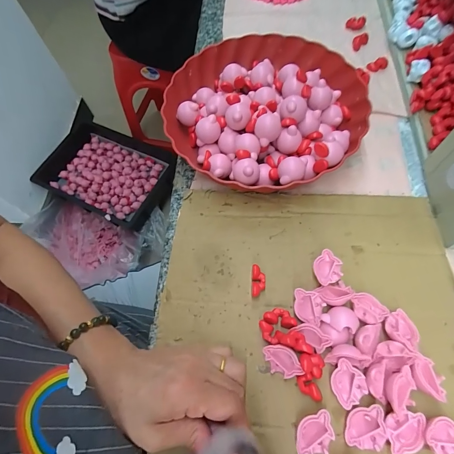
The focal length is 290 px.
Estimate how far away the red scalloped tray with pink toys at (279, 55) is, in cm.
36.3
